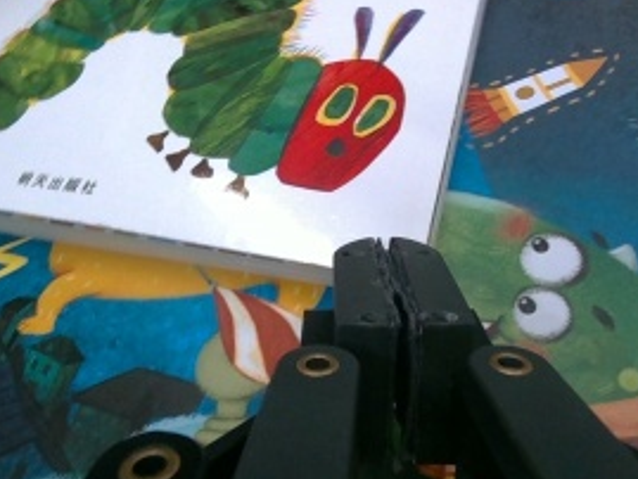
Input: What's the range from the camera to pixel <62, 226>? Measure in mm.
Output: Approximately 120 mm.
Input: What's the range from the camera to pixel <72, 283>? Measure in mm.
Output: Approximately 139 mm.
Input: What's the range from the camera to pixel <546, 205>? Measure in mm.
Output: Approximately 117 mm.
